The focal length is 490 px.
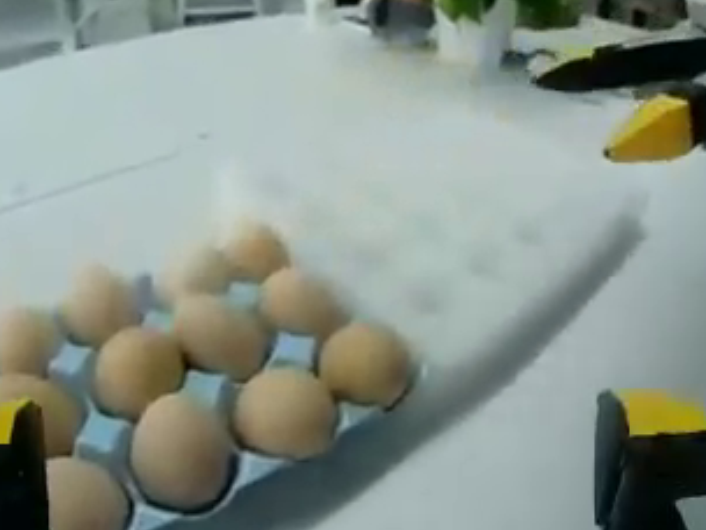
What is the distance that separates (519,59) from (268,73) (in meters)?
0.477

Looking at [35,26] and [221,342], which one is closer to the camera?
[221,342]

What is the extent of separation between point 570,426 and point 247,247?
0.204 m

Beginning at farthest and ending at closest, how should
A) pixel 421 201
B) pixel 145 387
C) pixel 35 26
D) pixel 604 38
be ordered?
pixel 35 26 > pixel 604 38 > pixel 421 201 > pixel 145 387

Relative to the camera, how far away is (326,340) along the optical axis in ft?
0.783

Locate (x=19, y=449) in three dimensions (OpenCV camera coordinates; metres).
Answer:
(-0.066, 0.042, 0.080)

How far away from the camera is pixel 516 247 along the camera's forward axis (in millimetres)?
317

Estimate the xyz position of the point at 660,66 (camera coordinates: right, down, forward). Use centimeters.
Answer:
(19.9, -11.3, 24.9)

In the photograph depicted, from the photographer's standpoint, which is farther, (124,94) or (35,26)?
(35,26)

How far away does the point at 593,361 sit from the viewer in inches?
10.71

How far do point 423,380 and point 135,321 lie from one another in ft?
0.466

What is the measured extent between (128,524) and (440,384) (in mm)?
151

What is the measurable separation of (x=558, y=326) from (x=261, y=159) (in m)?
0.312

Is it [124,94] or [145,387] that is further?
[124,94]

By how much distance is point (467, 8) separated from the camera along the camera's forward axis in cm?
66.5

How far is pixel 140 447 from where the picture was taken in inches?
6.56

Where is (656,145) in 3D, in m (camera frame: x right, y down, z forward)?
(0.130, -0.044, 0.176)

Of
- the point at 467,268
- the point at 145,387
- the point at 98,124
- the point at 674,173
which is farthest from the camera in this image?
the point at 98,124

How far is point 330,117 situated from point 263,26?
1.845 feet

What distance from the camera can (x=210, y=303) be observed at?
0.222 metres

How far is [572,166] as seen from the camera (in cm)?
42.2

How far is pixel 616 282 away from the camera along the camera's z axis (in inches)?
13.05

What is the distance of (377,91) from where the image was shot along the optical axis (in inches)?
24.91
